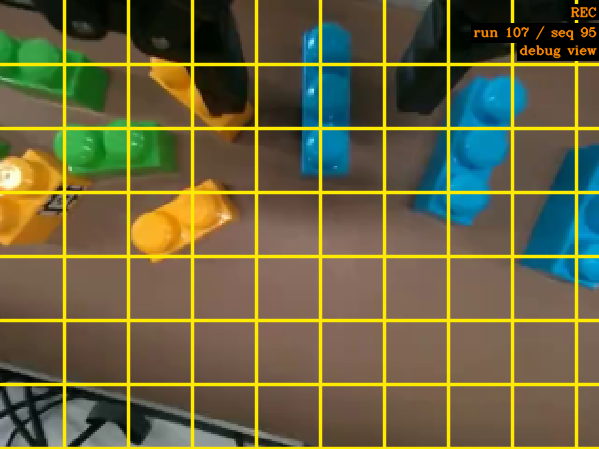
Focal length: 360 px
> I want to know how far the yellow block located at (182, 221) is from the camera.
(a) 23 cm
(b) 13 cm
a
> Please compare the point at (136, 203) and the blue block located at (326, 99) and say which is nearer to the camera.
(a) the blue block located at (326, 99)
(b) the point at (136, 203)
a
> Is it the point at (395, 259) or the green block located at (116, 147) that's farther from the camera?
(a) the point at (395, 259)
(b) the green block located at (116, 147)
a
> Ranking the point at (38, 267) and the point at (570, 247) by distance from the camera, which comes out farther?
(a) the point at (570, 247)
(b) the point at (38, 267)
b
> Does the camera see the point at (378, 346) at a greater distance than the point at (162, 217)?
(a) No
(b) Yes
b
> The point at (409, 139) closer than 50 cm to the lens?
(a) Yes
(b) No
a
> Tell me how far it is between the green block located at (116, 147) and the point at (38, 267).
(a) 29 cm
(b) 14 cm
b
